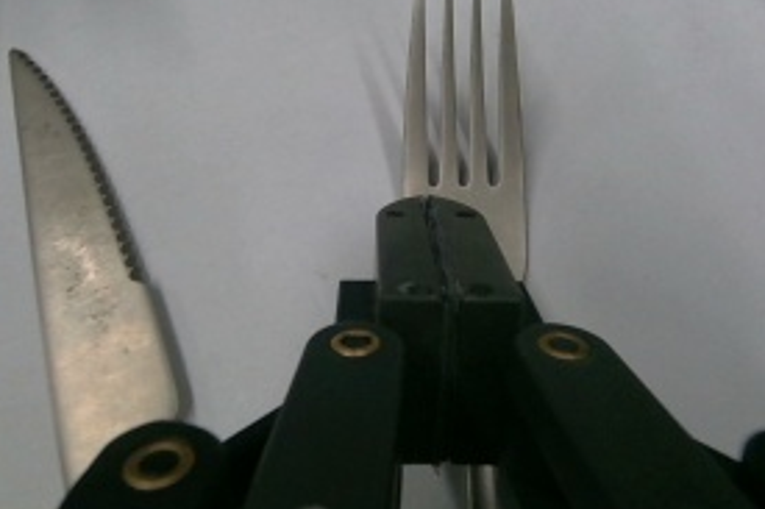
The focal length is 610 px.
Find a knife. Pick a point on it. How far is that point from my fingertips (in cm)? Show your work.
Where the fingertips would meet: at (411, 235), depth ~ 11.2 cm
Knife: at (115, 393), depth ~ 10.3 cm
Forward = object depth - fingertip depth = 10.3 - 11.2 = -0.9 cm
Right of the fingertips ~ -5.1 cm
Down from the fingertips ~ 2.7 cm
Distance = sqrt(forward**2 + right**2 + down**2) = sqrt((-0.9)**2 + (-5.1)**2 + 2.7**2) = 5.8 cm
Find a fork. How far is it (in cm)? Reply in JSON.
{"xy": [477, 179], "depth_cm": 10.6}
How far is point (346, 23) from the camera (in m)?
0.14
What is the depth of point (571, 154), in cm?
12.2
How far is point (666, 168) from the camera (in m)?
0.12
